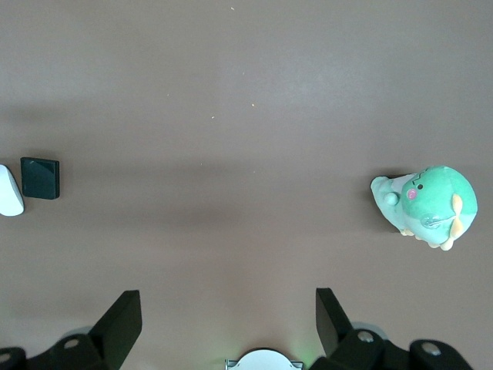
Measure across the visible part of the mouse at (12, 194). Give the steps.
Physical span: about 9.1 cm
Endpoints: (12, 175), (12, 216)
Span in pixels = 216 - 175 = 41 px
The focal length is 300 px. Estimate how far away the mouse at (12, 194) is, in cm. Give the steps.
Distance from the camera = focal length * physical span / span in pixels = 300 * 9.1 / 41 = 66.6 cm
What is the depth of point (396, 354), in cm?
10.1
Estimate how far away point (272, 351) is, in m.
0.700
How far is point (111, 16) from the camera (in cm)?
56.0
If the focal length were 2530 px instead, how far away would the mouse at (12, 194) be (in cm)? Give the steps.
Distance from the camera = focal length * physical span / span in pixels = 2530 * 9.1 / 41 = 561.5 cm
